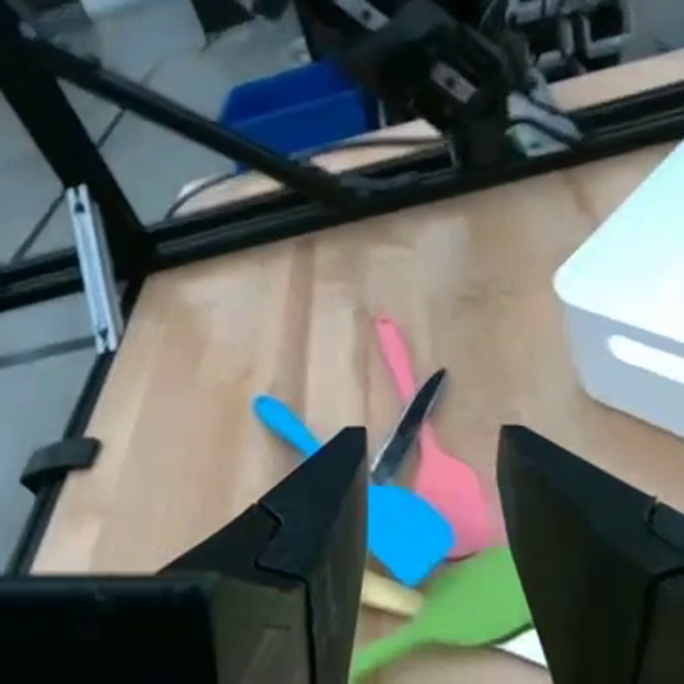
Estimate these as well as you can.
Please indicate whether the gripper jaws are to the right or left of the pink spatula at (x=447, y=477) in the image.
Left.
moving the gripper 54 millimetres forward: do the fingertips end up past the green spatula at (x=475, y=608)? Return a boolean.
False
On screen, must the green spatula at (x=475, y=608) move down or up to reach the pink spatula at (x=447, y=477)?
Up.
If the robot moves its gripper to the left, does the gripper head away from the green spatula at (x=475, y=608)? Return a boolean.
True
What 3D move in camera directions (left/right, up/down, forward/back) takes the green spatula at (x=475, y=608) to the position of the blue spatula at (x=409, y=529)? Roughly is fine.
30 millimetres to the left, 33 millimetres up, 18 millimetres forward.
